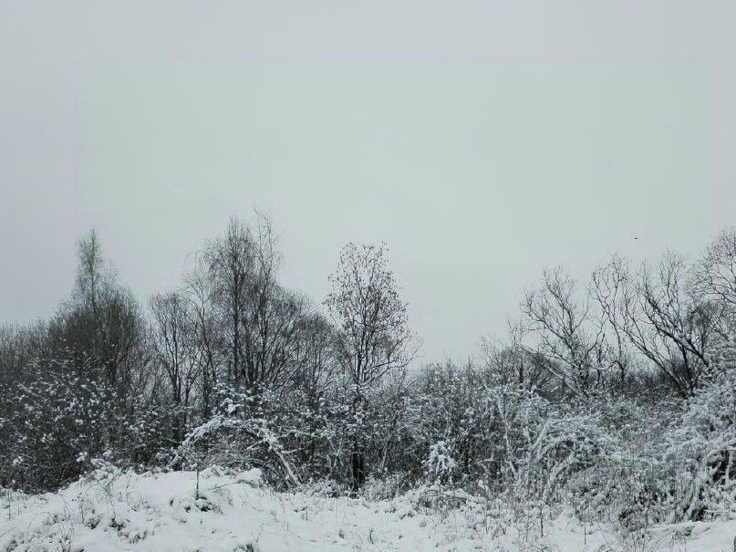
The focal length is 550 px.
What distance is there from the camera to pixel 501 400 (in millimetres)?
14460

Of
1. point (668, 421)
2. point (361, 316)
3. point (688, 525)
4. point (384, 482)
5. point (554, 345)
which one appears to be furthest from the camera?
point (554, 345)

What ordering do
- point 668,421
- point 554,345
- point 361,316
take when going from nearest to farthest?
point 668,421
point 361,316
point 554,345

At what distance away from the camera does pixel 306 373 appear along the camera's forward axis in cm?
2139

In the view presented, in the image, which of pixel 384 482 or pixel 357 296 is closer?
pixel 384 482

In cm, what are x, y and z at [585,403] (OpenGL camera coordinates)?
(599, -351, -1479)

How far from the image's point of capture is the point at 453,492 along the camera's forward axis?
435 inches

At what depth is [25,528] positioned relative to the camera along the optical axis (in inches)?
269

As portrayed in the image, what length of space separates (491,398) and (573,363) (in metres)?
9.72

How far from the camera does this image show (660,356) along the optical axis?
25016mm

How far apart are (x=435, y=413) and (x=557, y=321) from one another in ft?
46.0

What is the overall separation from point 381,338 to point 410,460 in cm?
407

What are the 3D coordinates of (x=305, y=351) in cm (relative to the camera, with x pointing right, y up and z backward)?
(-278, -343, -2495)

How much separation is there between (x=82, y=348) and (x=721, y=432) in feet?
78.8

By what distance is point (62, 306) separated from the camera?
31.1 m

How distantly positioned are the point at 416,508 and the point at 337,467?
635 cm

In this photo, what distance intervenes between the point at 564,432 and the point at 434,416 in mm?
4573

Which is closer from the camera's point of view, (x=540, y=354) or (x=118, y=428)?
(x=118, y=428)

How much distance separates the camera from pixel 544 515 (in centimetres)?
919

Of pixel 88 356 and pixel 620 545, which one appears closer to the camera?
pixel 620 545

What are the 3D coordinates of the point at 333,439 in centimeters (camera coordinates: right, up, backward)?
(-102, -486, -1640)

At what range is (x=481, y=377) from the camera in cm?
1750

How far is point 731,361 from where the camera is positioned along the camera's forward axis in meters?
10.9
